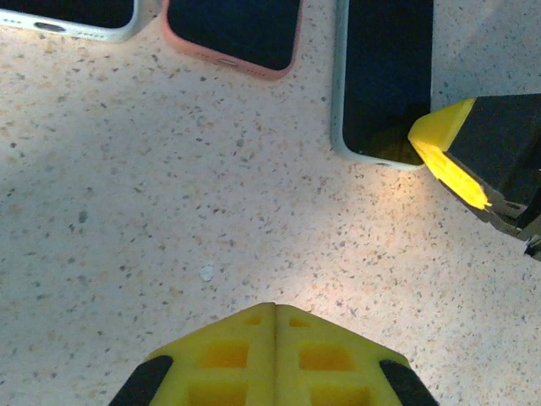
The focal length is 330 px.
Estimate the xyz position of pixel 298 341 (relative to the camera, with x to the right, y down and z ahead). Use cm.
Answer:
(0.6, 2.9, 7.0)

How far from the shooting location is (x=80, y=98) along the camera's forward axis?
153 mm

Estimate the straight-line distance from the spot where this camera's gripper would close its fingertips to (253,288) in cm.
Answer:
8.5

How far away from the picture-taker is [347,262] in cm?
20.0

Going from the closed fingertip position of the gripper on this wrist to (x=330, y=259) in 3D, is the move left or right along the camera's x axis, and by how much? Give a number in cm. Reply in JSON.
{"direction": "right", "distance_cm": 3.5}

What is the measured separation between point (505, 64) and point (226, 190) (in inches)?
10.52

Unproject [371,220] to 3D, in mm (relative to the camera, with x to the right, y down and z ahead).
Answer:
(64, 11, 210)

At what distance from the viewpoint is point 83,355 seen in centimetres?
14.5

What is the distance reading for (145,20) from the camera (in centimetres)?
16.7

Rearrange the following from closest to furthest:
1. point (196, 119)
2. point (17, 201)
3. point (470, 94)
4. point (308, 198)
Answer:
point (17, 201)
point (196, 119)
point (308, 198)
point (470, 94)

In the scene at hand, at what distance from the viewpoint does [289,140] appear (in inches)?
7.57

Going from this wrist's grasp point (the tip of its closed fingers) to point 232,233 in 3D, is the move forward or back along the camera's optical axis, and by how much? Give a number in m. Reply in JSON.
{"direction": "forward", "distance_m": 0.082}

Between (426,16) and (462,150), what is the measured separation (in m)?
0.118

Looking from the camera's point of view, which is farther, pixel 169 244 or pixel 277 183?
pixel 277 183

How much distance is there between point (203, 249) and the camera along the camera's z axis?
0.554ft

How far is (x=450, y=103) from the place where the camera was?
0.804ft

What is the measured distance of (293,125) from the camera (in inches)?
7.64

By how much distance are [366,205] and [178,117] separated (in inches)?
4.88

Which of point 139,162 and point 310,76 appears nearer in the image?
point 139,162

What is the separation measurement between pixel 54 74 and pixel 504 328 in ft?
1.093

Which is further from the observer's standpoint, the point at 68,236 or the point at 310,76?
the point at 310,76

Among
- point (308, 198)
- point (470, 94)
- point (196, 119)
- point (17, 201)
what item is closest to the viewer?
point (17, 201)

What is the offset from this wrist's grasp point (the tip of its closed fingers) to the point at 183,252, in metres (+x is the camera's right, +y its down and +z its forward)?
(-0.045, -0.009, 0.072)

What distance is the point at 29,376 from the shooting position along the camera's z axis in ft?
0.451

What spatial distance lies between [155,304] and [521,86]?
13.09 inches

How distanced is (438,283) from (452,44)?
0.182 metres

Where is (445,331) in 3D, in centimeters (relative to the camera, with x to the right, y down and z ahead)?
(12.2, 9.0, 22.6)
